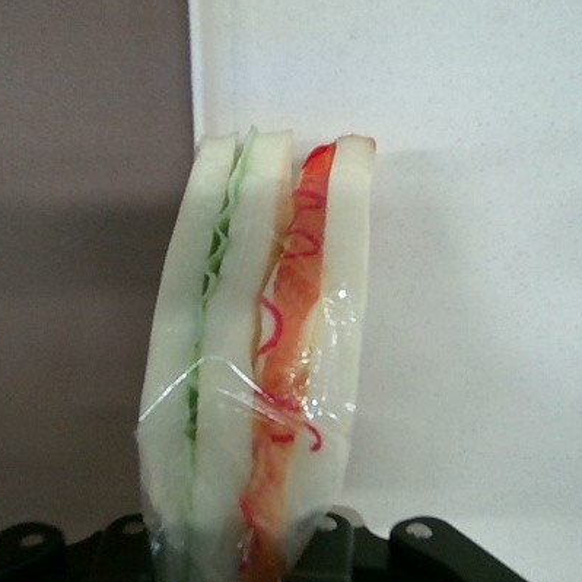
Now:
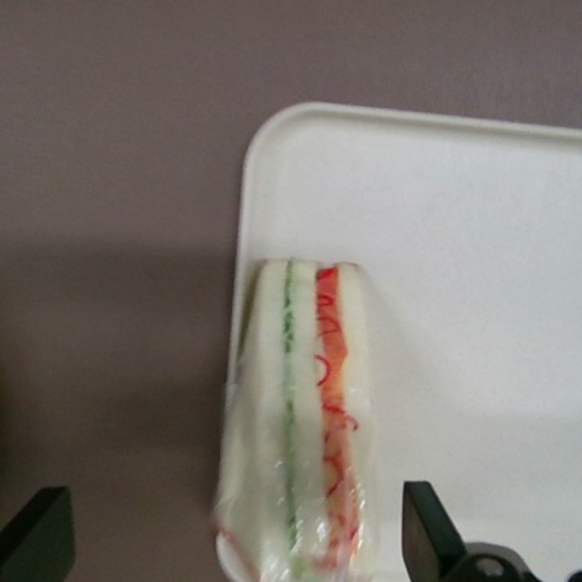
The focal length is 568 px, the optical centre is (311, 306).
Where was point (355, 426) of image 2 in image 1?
moved
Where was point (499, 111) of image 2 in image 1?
out of view
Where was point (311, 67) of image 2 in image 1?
out of view
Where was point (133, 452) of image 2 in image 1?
[77, 448]
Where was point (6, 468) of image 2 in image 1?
out of view
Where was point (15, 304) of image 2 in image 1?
out of view
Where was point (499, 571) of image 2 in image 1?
on the gripper
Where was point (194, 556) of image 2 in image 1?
hidden
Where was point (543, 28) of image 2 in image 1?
out of view
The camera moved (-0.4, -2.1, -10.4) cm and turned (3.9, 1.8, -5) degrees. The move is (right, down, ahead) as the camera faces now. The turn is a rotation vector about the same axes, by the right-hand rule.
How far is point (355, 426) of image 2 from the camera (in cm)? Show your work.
Match in image 1: it moved, so can't triangulate
Depth by eye ≈ 24.0 cm
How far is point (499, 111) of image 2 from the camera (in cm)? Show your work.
Match in image 1: out of view, so can't triangulate
Depth by eye ≈ 27.9 cm
